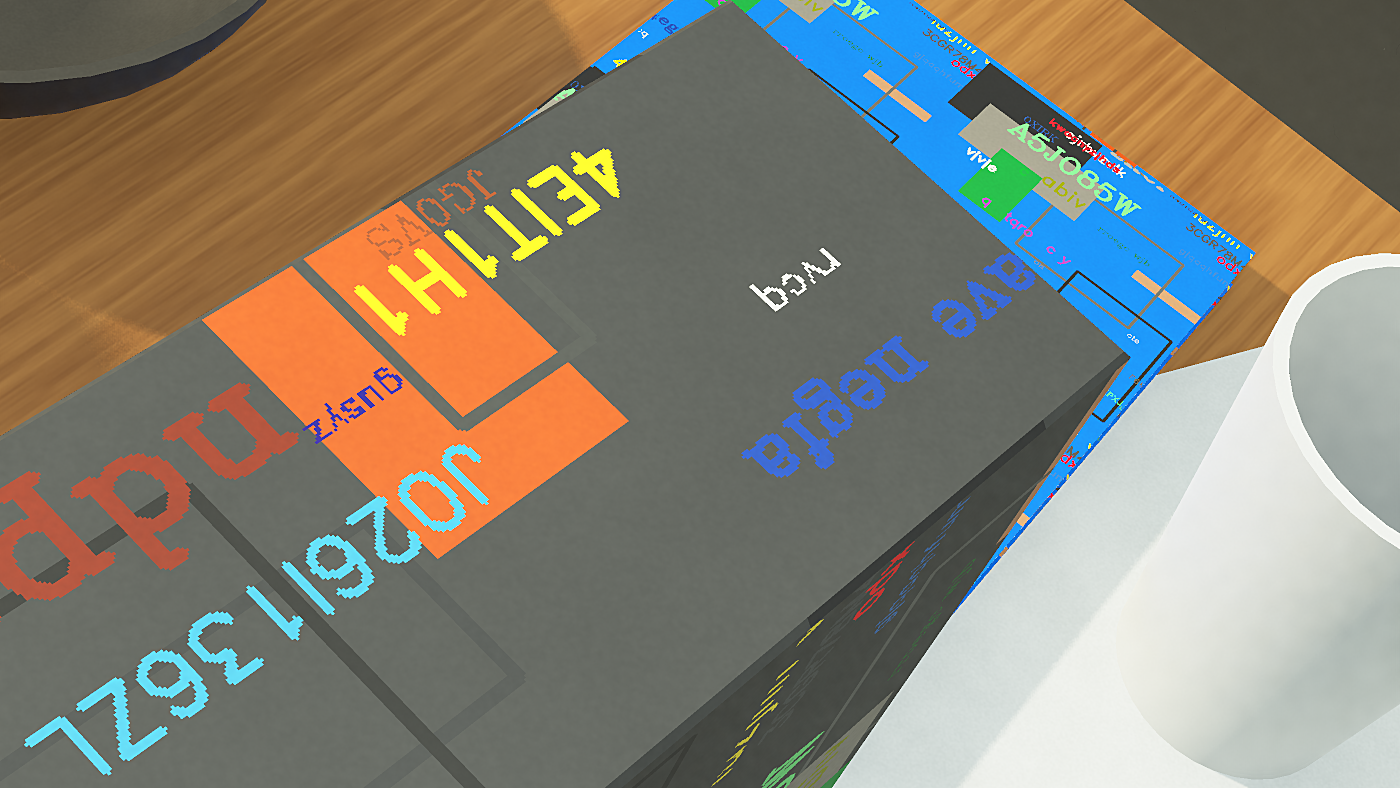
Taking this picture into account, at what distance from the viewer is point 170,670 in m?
0.208

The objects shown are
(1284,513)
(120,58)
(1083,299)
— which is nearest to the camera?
(1284,513)

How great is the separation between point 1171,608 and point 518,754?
0.278m

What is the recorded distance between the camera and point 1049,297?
0.260 m

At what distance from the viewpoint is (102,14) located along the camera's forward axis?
1.699 feet

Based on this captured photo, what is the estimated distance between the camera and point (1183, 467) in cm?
53.1

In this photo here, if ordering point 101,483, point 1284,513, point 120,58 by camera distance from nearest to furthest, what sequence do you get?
point 101,483
point 1284,513
point 120,58

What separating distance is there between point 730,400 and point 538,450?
0.069 ft

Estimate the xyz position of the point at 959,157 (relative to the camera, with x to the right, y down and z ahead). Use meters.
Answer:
(0.058, -0.052, 0.548)

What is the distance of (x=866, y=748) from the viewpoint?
0.470 meters

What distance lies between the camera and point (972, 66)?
0.566 m

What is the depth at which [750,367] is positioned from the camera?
24.4cm

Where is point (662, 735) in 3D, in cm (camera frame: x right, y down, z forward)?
(-0.3, 3.0, 21.7)

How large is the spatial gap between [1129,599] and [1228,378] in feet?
0.246

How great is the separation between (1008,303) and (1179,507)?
8.89 inches

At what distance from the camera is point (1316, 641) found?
43.9cm

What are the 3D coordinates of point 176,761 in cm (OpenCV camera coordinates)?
(-4.3, 3.0, 20.4)

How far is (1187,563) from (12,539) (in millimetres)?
292

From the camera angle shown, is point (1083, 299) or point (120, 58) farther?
point (1083, 299)

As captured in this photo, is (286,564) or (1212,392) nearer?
(286,564)

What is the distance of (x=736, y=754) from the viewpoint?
0.251 m

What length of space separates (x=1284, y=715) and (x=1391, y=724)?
5.5 centimetres

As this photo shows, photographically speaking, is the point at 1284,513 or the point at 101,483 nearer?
the point at 101,483
